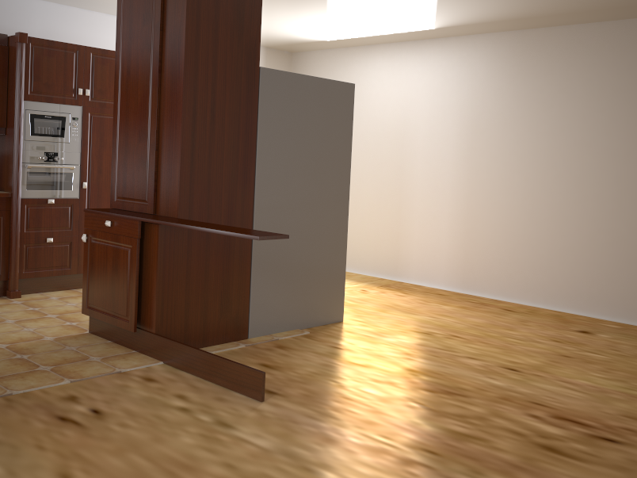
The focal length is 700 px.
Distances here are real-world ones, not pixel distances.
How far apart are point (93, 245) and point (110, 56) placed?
7.36 ft

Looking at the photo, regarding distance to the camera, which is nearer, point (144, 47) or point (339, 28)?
point (144, 47)

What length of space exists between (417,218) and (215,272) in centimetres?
316

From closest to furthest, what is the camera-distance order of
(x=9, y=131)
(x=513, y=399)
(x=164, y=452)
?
(x=164, y=452), (x=513, y=399), (x=9, y=131)

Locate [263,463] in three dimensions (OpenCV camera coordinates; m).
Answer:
(-0.21, 0.86, 2.77)

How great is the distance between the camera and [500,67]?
6.28m

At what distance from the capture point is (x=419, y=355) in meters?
4.40

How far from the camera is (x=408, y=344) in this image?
4657 mm

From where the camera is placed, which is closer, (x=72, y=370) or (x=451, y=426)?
(x=451, y=426)

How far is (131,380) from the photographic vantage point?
3.72m

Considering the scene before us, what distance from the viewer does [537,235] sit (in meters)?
6.12

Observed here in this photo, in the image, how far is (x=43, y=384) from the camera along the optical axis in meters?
3.57

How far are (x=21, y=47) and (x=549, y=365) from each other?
14.5ft

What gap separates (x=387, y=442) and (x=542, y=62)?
4.18m

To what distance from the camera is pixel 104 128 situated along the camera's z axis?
5.99 metres

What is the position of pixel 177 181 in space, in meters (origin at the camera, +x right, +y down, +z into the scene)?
(-0.82, -0.33, 4.10)

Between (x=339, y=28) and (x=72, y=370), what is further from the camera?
(x=339, y=28)

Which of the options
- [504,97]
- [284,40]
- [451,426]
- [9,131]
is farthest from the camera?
[284,40]

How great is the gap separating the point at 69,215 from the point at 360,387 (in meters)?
3.27

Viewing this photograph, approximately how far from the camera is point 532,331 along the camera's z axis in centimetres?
517

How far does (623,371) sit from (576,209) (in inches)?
77.7

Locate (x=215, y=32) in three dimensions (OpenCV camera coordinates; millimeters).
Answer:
(-616, -1228, 4141)

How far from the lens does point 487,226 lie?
6.47m
